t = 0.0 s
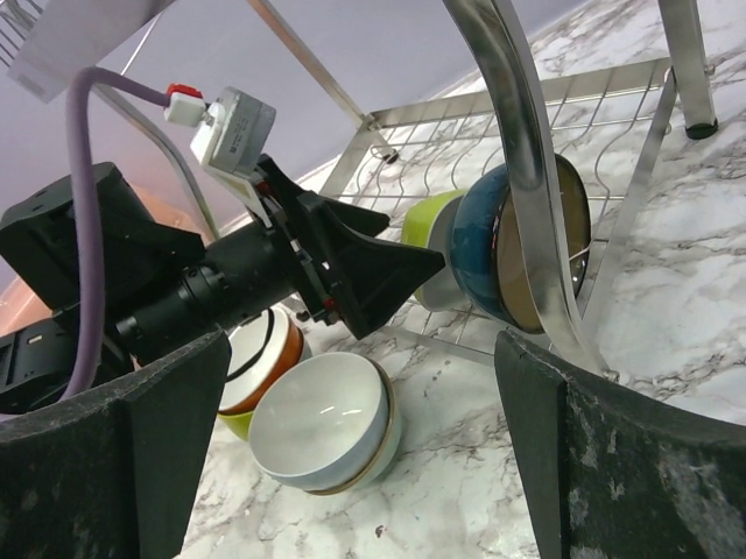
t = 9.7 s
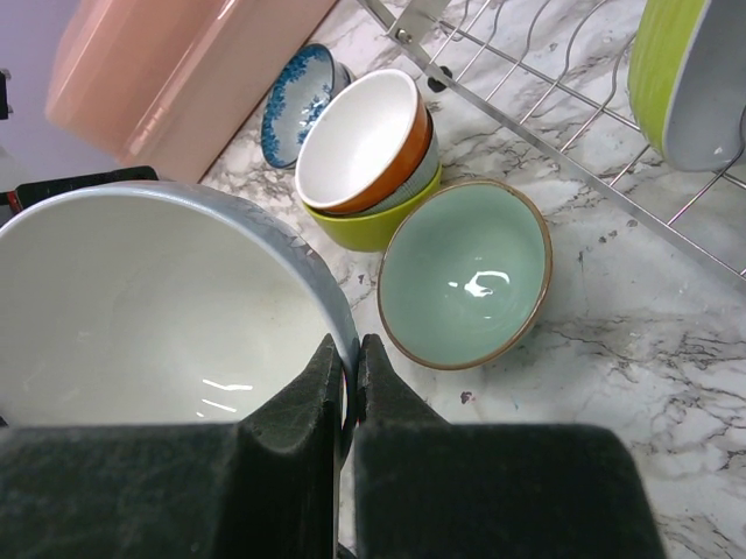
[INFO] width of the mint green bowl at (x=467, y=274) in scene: 4.7 inches
